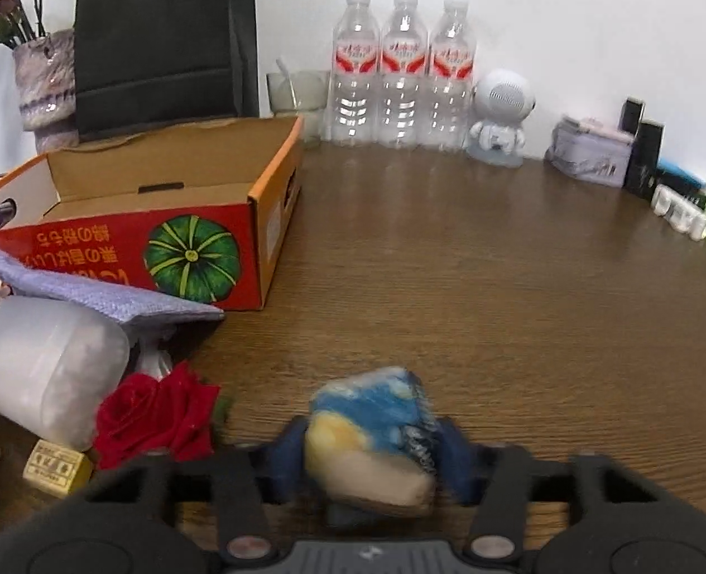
<question>Is the distance from the camera to the blue-and-yellow packet located at [371, 444] smaller than the distance from the camera to the surface at [574, 219]?</question>
<answer>Yes</answer>
<question>Camera-wise, the surface at [317, 221] or the surface at [172, 121], which is closer?</question>
<answer>The surface at [317, 221]</answer>
<question>What depth would a depth sensor at the camera report for the surface at [149, 108]? In mm, please.</question>
<answer>About 465 mm</answer>
<question>Can you estimate how far the blue-and-yellow packet located at [371, 444] is from the surface at [172, 121]? In mm, please.</question>
<answer>About 507 mm</answer>
<question>What's the distance between the surface at [149, 108] and the surface at [192, 433]? In mm, please.</question>
<answer>About 486 mm</answer>
<question>depth check: the surface at [192, 433] vs the surface at [168, 17], which is farther</question>
<answer>The surface at [168, 17]</answer>
